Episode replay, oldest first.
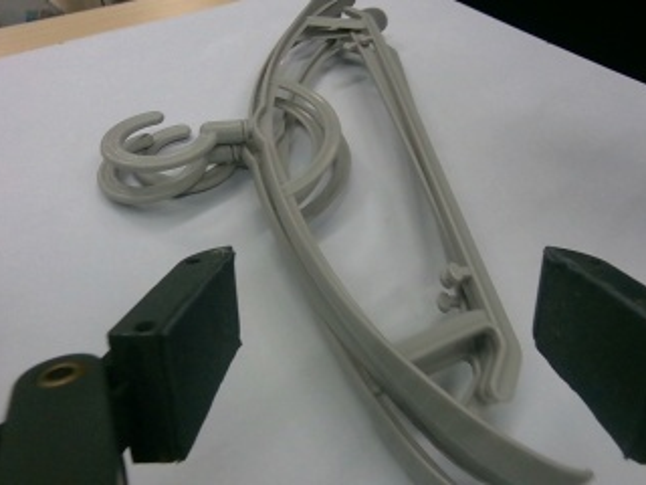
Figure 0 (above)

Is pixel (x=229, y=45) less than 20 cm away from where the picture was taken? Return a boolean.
false
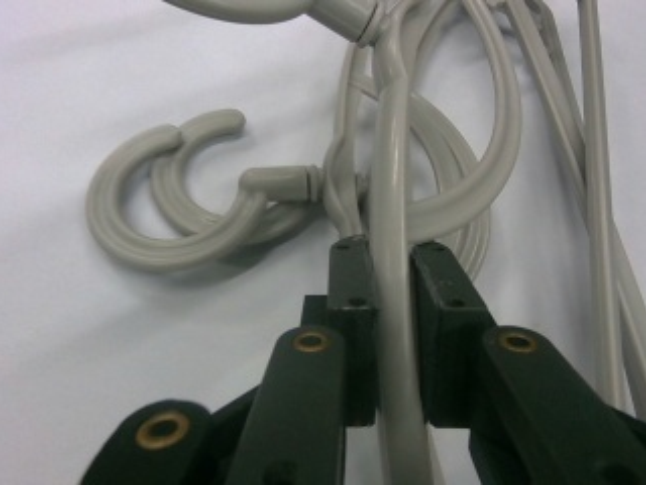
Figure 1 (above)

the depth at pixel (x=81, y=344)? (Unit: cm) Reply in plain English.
The scene depth at pixel (x=81, y=344) is 14.4 cm.
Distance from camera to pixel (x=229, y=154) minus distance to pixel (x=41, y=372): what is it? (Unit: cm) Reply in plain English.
Relative to the camera, pixel (x=229, y=154) is deeper than pixel (x=41, y=372) by 4.9 cm.
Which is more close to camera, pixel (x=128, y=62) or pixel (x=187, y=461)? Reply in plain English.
Of pixel (x=128, y=62) and pixel (x=187, y=461), the one in front from the camera's view is pixel (x=187, y=461).
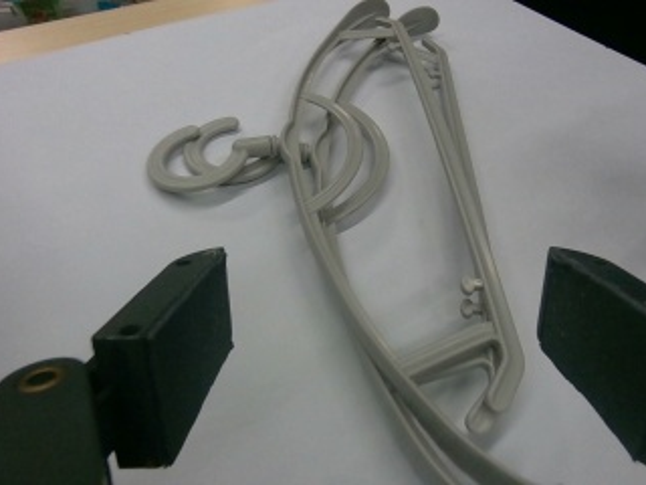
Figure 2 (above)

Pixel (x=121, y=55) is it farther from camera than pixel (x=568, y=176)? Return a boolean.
true
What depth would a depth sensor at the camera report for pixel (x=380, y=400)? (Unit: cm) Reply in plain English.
The estimated depth of pixel (x=380, y=400) from the camera is 20.1 cm.
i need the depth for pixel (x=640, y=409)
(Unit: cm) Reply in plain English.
Looking through the camera, pixel (x=640, y=409) is about 6.9 cm away.
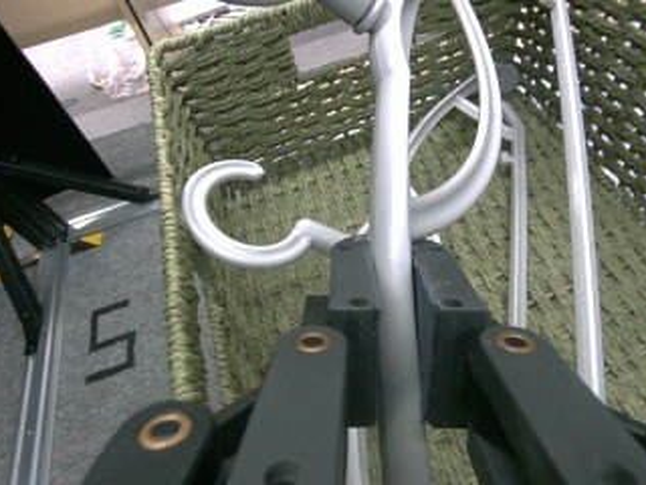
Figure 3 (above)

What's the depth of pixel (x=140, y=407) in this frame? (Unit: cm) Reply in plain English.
From where the picture was taken, pixel (x=140, y=407) is about 95.7 cm away.
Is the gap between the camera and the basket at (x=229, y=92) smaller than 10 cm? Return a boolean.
false
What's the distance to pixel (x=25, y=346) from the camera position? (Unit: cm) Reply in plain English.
The range from the camera to pixel (x=25, y=346) is 110.5 cm.
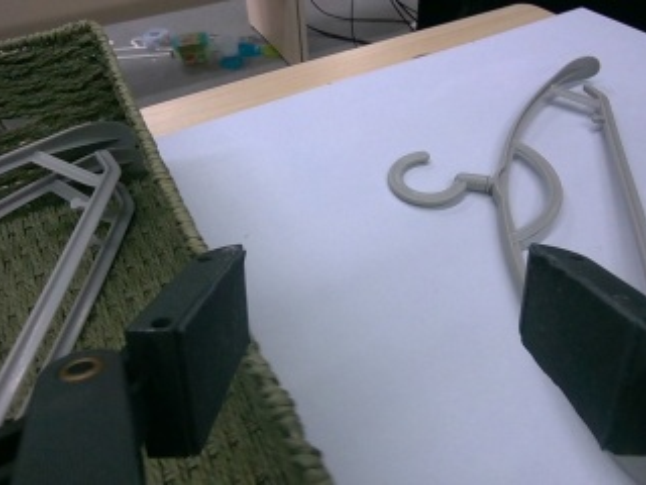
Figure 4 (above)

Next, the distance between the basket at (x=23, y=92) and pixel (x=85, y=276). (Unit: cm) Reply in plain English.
The distance of the basket at (x=23, y=92) from pixel (x=85, y=276) is about 13.6 cm.
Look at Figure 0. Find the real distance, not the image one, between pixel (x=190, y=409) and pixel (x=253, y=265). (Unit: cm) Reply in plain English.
Measured point to point, pixel (x=190, y=409) and pixel (x=253, y=265) are 16.3 cm apart.
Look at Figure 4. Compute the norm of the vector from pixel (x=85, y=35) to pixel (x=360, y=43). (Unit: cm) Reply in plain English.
The real-world distance between pixel (x=85, y=35) and pixel (x=360, y=43) is approximately 184.7 cm.
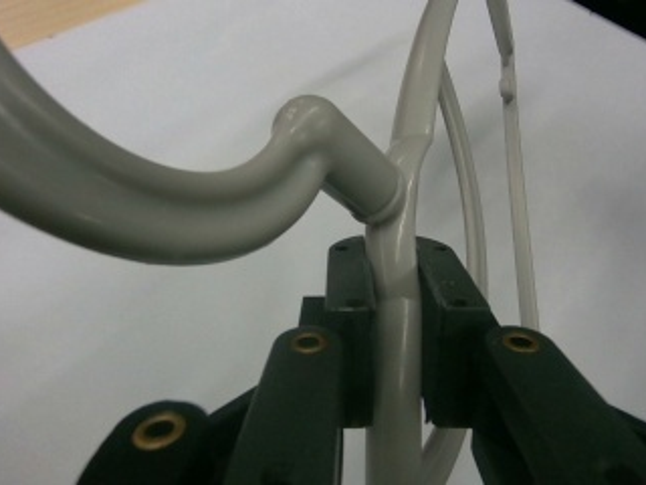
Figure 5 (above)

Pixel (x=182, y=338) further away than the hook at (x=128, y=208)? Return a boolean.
true
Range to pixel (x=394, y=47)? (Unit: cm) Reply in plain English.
The range from the camera to pixel (x=394, y=47) is 34.8 cm.
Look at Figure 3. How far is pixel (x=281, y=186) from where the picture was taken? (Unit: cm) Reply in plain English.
Pixel (x=281, y=186) appears at a camera distance of 33.4 cm.
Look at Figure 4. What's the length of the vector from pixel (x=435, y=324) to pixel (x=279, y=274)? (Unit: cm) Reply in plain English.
The actual distance between pixel (x=435, y=324) and pixel (x=279, y=274) is close to 10.9 cm.
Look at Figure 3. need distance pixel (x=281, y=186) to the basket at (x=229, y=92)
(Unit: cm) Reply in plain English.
From pixel (x=281, y=186) to the basket at (x=229, y=92) it is 7.7 cm.
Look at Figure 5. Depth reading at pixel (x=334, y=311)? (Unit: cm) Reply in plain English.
In camera coordinates, pixel (x=334, y=311) has a depth of 7.8 cm.
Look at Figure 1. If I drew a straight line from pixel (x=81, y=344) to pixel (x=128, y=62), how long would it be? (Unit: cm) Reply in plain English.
The Euclidean distance from pixel (x=81, y=344) to pixel (x=128, y=62) measures 13.2 cm.
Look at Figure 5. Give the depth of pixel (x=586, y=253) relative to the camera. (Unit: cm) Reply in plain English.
The distance between the lens and pixel (x=586, y=253) is 26.0 cm.
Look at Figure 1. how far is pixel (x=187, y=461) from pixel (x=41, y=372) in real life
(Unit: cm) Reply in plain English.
A straight line from pixel (x=41, y=372) to pixel (x=187, y=461) would be 11.4 cm long.
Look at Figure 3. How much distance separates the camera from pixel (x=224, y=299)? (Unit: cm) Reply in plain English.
Pixel (x=224, y=299) appears at a camera distance of 22.0 cm.
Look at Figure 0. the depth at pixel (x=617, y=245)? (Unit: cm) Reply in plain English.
The estimated depth of pixel (x=617, y=245) from the camera is 26.9 cm.
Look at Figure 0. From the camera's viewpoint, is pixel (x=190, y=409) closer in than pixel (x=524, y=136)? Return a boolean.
true
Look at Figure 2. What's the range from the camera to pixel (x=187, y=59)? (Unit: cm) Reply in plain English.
The distance between the lens and pixel (x=187, y=59) is 37.3 cm.
